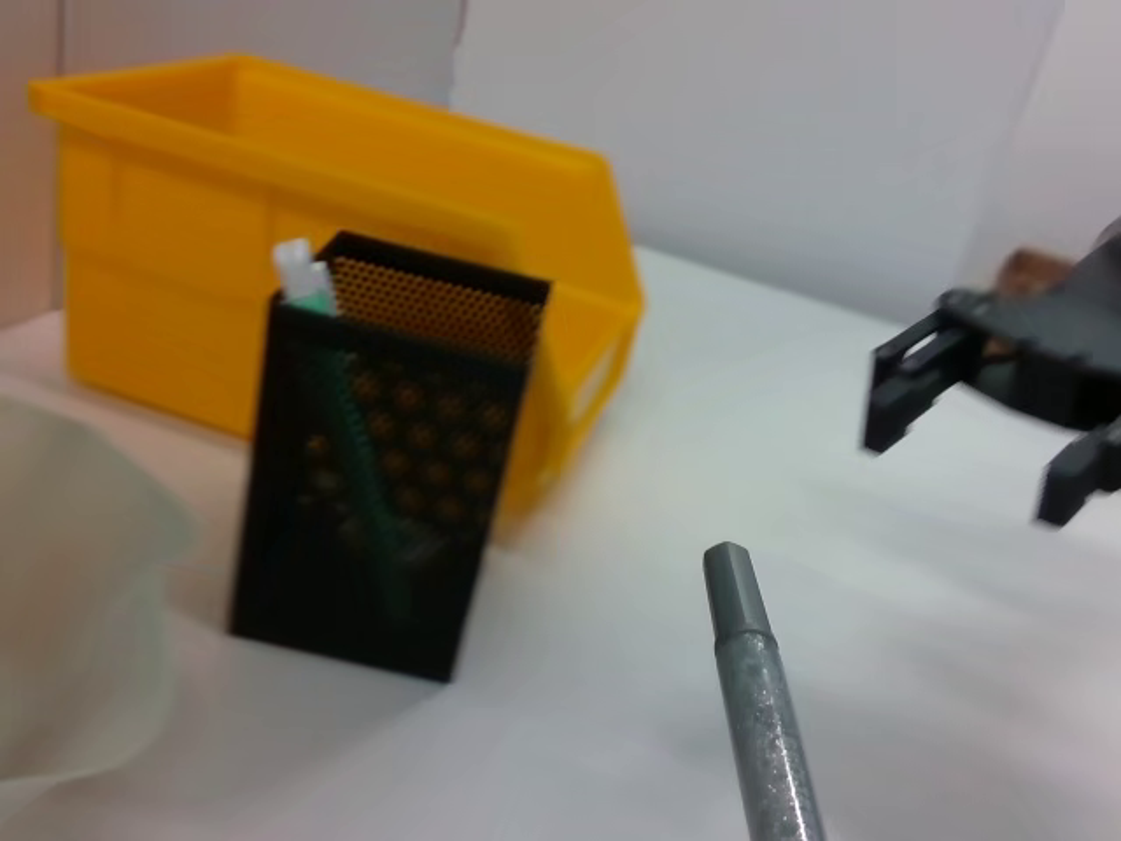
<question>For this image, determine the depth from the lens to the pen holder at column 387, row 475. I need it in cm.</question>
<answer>Around 30.0 centimeters.</answer>
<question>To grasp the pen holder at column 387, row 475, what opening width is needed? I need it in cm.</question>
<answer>Around 6.9 centimeters.</answer>
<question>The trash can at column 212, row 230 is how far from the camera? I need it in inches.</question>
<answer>Around 15.2 inches.</answer>
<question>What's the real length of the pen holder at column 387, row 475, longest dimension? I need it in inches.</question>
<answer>Around 5.1 inches.</answer>
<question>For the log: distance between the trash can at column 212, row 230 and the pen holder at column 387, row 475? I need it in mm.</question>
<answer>Around 143 millimeters.</answer>
